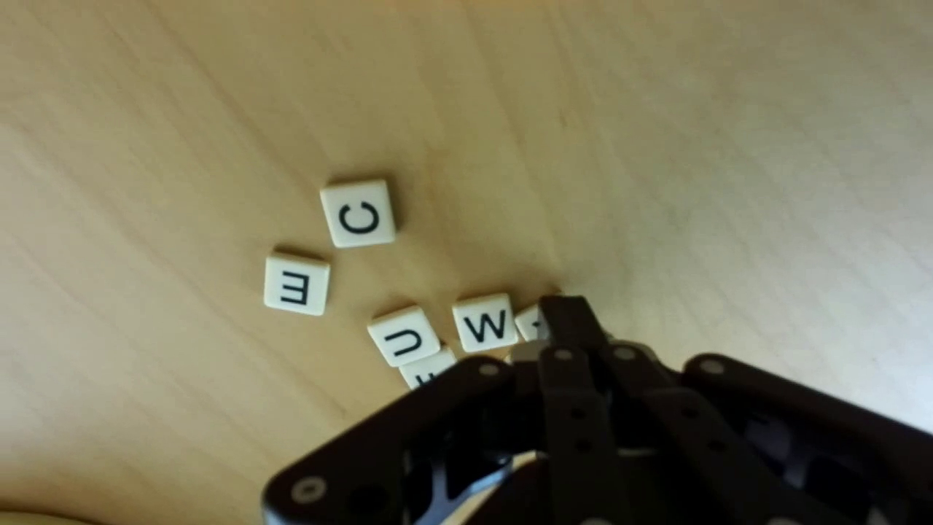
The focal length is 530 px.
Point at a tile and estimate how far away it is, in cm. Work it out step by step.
Pixel: (358, 206)
Edge pixels: (326, 218), (391, 209)
Size in the image = sqrt((391 - 326)^2 + (218 - 209)^2) = 66 px
Actual size ≈ 1.9 cm
Distance from the camera = focal length * actual size / size in the image = 530 * 1.9 / 66 = 15.3 cm
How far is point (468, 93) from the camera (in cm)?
14.0
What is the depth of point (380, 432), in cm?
9.9
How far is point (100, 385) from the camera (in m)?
0.187
